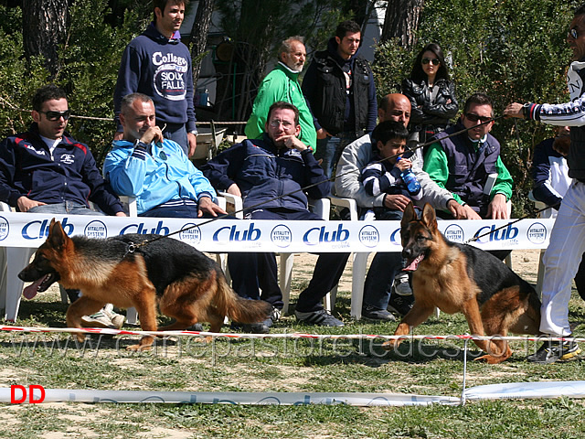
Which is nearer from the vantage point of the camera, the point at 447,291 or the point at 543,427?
the point at 543,427

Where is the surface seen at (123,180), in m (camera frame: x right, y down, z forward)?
(-1.42, -0.33, 13.59)

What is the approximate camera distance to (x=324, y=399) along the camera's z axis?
29.4 feet

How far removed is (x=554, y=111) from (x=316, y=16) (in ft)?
82.1

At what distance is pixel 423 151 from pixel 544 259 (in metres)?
4.79

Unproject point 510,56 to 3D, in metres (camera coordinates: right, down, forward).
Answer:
(3.38, -2.53, 24.95)

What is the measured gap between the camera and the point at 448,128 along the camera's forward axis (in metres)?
16.3

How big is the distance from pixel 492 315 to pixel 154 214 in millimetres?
3330

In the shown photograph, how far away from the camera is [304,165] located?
49.1ft

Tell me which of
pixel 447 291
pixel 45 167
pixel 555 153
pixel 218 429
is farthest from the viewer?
pixel 555 153

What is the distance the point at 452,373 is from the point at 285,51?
719 centimetres

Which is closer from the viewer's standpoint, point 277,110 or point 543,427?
point 543,427

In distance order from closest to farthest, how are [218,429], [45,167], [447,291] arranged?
[218,429] → [447,291] → [45,167]

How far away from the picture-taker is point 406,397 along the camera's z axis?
918 centimetres

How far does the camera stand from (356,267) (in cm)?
1458

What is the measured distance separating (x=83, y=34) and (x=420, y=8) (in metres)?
6.86

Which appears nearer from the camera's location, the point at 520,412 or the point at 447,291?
the point at 520,412

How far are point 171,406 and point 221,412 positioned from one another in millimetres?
309

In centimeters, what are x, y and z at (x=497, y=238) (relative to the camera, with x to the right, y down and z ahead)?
(187, 17, 1470)

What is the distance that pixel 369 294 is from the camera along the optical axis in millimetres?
14820

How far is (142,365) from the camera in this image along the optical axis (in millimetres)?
10648

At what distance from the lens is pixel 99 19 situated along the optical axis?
2366 centimetres

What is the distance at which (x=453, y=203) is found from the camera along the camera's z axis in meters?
15.0
